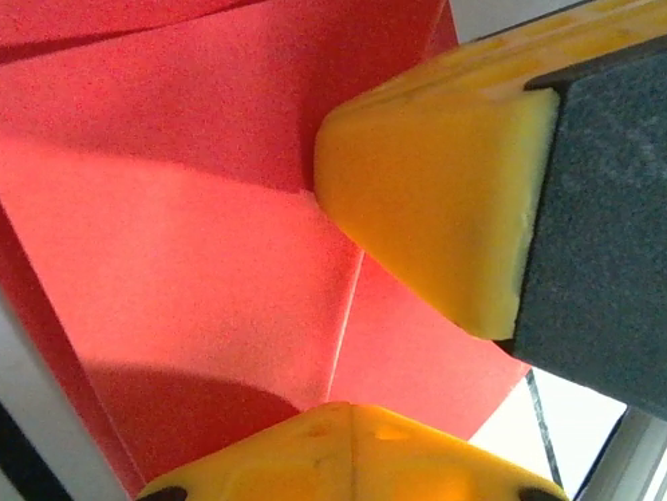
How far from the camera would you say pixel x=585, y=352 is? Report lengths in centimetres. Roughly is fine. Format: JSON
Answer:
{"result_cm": 7}
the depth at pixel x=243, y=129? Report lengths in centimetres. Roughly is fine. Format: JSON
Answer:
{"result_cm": 8}
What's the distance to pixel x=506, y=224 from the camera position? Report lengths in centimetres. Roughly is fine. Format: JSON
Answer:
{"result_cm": 6}
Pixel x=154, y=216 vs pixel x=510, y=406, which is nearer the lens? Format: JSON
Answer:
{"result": "pixel x=154, y=216"}
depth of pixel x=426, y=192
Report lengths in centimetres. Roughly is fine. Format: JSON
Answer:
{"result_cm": 7}
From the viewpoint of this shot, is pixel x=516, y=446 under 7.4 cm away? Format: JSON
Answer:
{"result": false}
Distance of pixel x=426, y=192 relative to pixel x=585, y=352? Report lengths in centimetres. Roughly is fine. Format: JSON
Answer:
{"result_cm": 3}
